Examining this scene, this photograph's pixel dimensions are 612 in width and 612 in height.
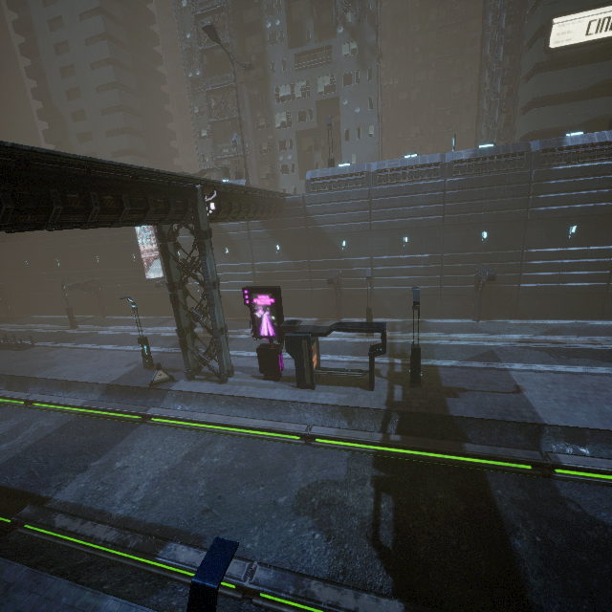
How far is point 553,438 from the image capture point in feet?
44.5

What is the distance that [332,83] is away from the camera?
37.6 metres

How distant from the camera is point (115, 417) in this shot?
18.6 m

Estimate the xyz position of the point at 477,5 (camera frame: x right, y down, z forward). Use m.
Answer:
(28.85, -50.55, 51.44)

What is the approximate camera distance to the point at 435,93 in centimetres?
5409

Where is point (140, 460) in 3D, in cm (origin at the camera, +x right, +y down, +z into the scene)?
(-823, 766, 1517)

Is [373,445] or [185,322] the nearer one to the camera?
[373,445]

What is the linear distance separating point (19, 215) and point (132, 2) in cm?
6222

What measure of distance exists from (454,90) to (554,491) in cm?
6446

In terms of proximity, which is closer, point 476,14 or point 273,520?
point 273,520

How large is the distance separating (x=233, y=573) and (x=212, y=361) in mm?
15190

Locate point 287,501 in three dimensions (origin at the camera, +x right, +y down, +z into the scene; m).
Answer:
(-0.75, 7.83, 12.26)

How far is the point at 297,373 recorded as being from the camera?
18.1 metres

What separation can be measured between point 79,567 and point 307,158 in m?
43.9

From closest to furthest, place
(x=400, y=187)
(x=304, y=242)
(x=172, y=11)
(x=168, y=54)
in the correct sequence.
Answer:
1. (x=400, y=187)
2. (x=304, y=242)
3. (x=172, y=11)
4. (x=168, y=54)

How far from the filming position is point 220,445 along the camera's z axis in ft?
51.7

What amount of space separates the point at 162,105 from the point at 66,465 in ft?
202

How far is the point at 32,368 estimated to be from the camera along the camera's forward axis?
24656 mm

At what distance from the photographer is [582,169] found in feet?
72.9

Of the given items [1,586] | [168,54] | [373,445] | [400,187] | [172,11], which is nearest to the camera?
[1,586]

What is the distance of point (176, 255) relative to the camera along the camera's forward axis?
62.8 feet

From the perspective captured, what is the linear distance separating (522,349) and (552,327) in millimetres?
5751

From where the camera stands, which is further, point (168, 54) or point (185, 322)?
point (168, 54)
